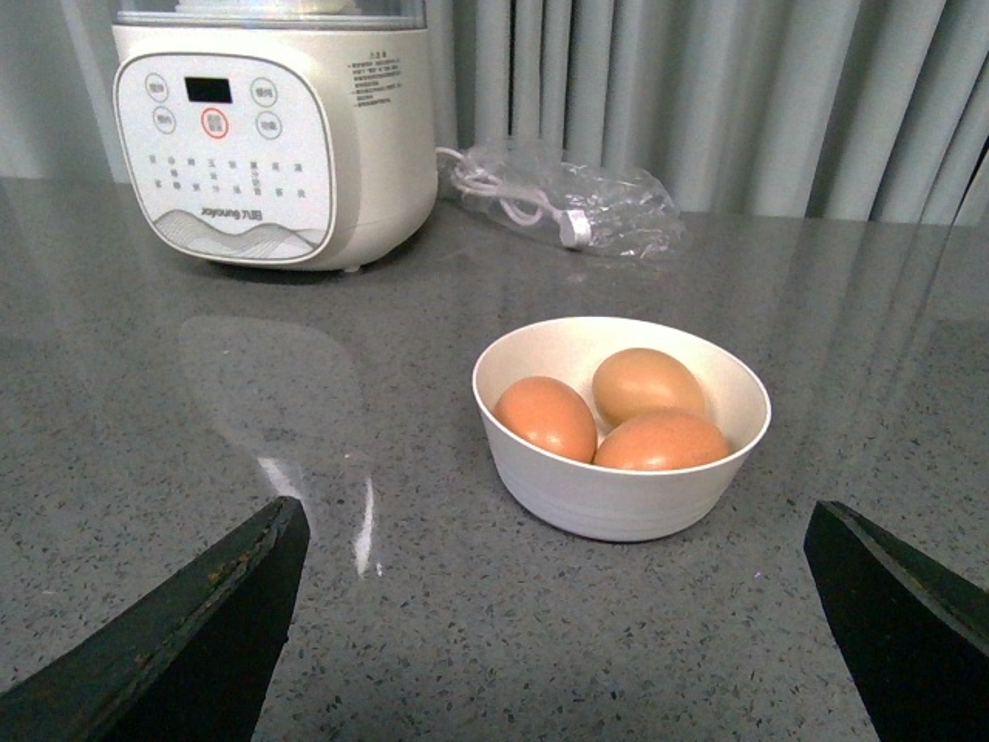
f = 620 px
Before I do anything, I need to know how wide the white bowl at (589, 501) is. I'd estimate 10.4 cm.
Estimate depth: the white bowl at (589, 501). About 21.7 cm.
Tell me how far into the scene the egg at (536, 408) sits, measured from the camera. 24.6 cm.
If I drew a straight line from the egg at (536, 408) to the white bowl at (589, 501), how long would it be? 4.6 cm or so.
